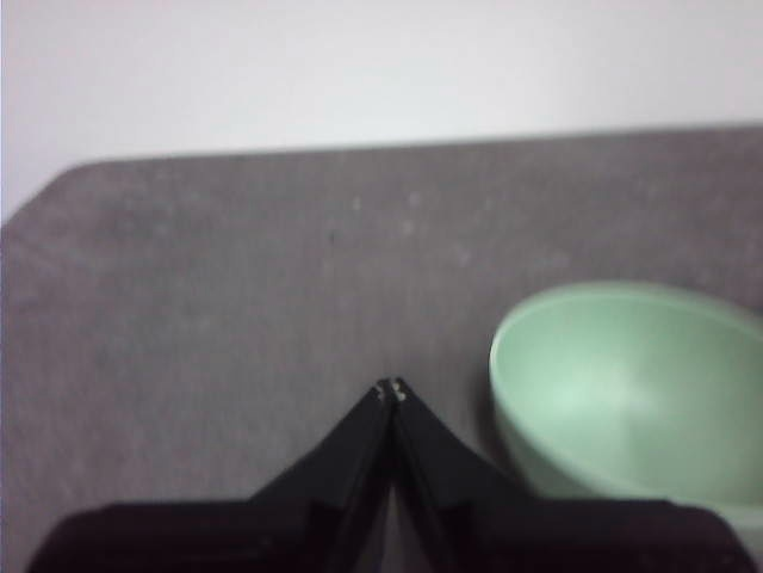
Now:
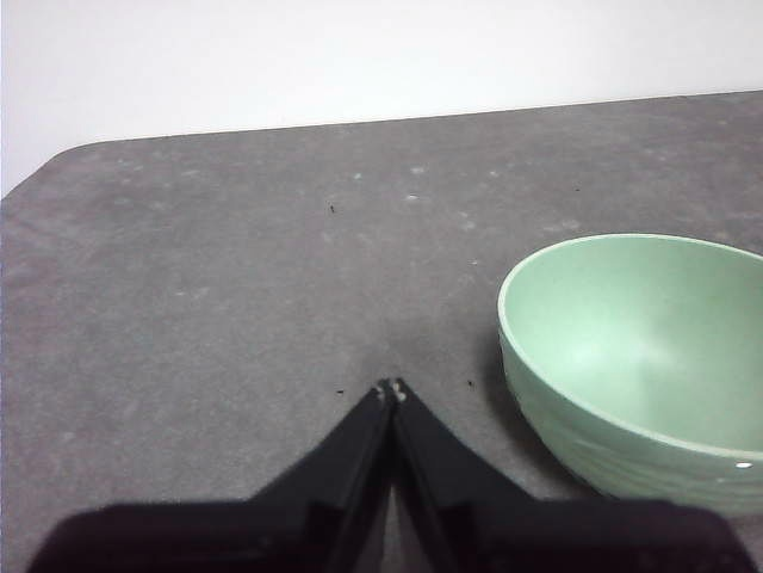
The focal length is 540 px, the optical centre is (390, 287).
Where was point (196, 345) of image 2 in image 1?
[199, 376]
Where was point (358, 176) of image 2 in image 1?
[357, 203]
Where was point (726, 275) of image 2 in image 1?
[703, 328]
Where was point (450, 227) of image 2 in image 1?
[445, 260]
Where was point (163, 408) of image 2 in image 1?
[168, 441]
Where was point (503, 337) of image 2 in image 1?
[494, 384]
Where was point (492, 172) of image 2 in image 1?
[487, 203]
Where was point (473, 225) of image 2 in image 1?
[467, 258]
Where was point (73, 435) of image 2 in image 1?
[82, 465]
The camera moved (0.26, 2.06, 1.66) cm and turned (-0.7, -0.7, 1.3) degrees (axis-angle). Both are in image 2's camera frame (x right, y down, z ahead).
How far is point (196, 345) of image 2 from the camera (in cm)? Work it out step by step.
In image 1: (199, 376)
Lens distortion: small
Without the rotation = (199, 376) rotated by (0.7, 0.7, -1.3) degrees = (209, 373)
Shift in y = 373 - 345 = 28 px
Pixels from centre = 373 - 287 = 86 px
Depth = (focal length * move down - pixels from centre * move ahead) / shift = (540 * 2.06 - 86 * 1.66) / 28 = (1112.4 - 142.76) / 28 = 969.64 / 28 = 34.6 cm
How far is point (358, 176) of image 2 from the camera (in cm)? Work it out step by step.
In image 1: (357, 203)
Lens distortion: small
Without the rotation = (357, 203) rotated by (0.7, 0.7, -1.3) degrees = (362, 197)
Shift in y = 197 - 176 = 21 px
Pixels from centre = 197 - 287 = -90 px
Depth = (focal length * move down - pixels from centre * move ahead) / shift = (540 * 2.06 - (-90) * 1.66) / 21 = (1112.4 - (-149.4)) / 21 = 1261.8 / 21 = 60.1 cm
